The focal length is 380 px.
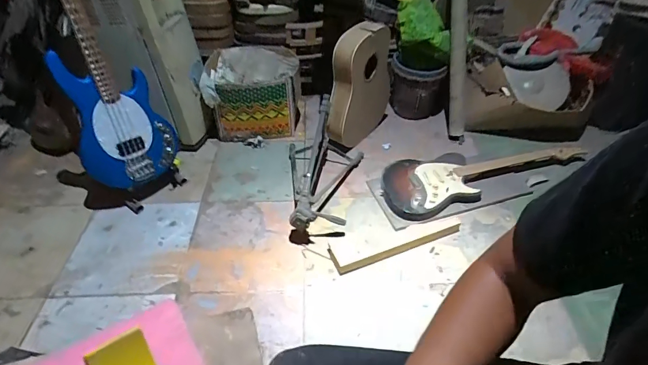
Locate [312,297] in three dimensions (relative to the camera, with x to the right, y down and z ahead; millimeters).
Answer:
(-37, 358, 1189)

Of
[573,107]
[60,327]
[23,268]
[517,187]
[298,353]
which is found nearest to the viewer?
[298,353]

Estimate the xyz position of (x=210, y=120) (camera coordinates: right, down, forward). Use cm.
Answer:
(-48.7, -26.7, 164.1)

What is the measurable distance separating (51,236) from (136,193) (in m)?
0.311

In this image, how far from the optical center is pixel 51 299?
1.161 m

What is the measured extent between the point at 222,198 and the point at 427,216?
78.1 cm

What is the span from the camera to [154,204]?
1.458 metres

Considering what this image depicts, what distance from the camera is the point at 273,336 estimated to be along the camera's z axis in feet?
3.595

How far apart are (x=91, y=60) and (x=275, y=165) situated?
0.733 meters

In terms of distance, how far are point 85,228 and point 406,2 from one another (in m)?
1.622

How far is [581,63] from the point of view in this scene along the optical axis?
5.707 ft

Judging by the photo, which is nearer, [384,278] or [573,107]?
[384,278]

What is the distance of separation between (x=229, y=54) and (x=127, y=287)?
105.8cm

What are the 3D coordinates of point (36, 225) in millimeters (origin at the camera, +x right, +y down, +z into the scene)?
(-1037, 155, 1374)

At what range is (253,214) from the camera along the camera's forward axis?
143.2cm

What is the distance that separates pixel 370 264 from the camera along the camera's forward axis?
4.150 feet

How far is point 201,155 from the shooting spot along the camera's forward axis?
162.7 centimetres

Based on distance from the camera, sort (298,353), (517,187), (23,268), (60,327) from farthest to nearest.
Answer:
1. (517,187)
2. (23,268)
3. (60,327)
4. (298,353)

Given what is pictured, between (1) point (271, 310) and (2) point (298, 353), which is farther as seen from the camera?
(1) point (271, 310)

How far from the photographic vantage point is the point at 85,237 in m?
1.343

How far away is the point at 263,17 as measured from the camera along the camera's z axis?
5.648 ft

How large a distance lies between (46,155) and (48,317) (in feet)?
2.655
